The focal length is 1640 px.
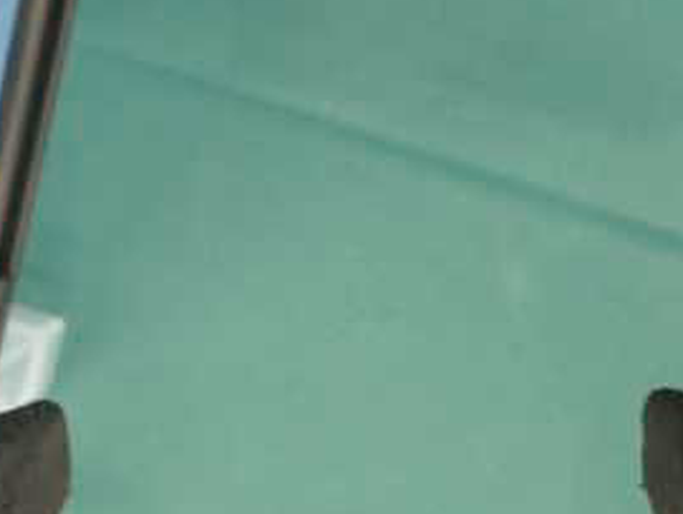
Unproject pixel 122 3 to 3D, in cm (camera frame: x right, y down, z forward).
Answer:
(-4.9, -5.7, 37.5)

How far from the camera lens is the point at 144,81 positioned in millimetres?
378

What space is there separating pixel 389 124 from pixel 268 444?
8.1 cm

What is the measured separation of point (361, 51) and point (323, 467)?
0.322 ft

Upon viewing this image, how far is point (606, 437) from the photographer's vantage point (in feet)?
1.24

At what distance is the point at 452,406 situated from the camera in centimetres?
38.2

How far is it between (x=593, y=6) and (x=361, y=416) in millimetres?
108

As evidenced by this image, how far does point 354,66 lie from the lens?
371 mm

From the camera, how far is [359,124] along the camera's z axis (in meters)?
0.37

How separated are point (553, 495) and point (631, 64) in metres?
0.10

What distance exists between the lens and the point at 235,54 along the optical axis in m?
0.37

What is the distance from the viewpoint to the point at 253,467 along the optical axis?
391mm

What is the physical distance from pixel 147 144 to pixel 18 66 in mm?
106

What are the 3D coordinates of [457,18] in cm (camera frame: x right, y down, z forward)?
(2.6, -5.2, 36.6)

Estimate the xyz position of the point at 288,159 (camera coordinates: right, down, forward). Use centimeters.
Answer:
(-1.2, -2.2, 37.6)

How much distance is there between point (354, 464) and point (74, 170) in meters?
0.10

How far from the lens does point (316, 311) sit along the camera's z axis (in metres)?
0.38

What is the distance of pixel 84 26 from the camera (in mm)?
377
